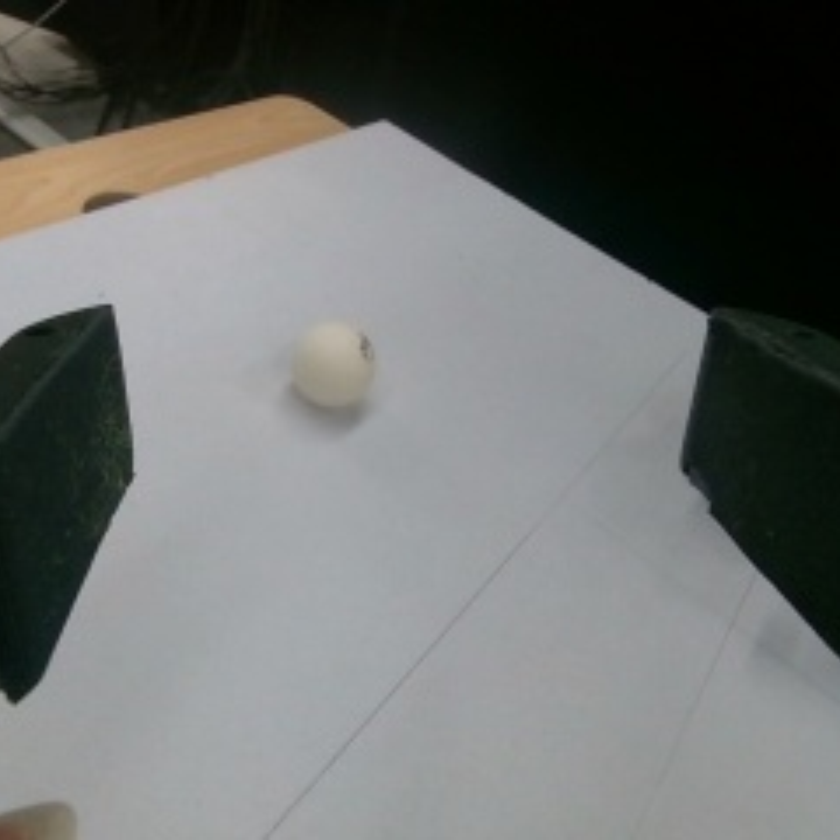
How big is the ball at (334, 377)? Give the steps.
True size ≈ 4.0 cm
Endpoints: (334, 323), (334, 411)
Apparent size = 411 − 323 = 88 px
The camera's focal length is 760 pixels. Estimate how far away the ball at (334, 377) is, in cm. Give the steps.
Distance from the camera = focal length × true size ÷ apparent size = 760 × 4.0 ÷ 88 = 34.5 cm
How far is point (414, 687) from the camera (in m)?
0.276
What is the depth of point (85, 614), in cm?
26.3
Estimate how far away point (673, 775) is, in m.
0.278
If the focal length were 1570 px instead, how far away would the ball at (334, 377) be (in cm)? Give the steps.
Distance from the camera = focal length × true size ÷ apparent size = 1570 × 4.0 ÷ 88 = 71.4 cm
